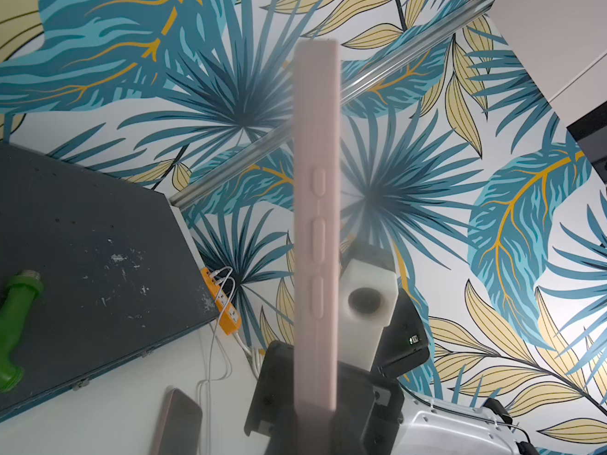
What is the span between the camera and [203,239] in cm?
87.7

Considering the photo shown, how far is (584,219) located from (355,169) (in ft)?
1.76

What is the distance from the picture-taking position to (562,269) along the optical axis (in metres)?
0.69

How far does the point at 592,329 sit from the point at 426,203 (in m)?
0.45

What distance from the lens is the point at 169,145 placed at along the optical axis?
672mm

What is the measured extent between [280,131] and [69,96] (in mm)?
473

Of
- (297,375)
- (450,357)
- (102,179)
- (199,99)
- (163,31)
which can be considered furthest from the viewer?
(450,357)

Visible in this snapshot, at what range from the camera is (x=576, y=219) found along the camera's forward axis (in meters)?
0.70

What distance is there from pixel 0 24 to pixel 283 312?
67.9cm

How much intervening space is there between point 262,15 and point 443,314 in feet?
2.28

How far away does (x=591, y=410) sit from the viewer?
65.9 cm

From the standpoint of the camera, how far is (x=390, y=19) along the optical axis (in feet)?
2.28

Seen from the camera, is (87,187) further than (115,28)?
Yes

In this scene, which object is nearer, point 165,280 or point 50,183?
point 50,183

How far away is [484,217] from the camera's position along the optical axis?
2.424ft

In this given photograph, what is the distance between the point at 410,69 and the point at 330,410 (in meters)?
0.89

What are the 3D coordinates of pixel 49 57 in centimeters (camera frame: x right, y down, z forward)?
(-31.3, -19.5, 40.1)

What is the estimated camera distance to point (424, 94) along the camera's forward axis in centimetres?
80.0

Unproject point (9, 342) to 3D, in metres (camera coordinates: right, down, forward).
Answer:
(-0.251, 0.093, 0.268)

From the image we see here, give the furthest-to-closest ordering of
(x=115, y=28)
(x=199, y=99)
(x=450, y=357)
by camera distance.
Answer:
(x=450, y=357)
(x=199, y=99)
(x=115, y=28)

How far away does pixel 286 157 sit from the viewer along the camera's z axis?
85.4cm

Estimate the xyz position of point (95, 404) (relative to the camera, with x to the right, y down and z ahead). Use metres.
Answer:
(-0.250, 0.200, 0.371)

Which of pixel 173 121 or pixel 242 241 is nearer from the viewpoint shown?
pixel 173 121
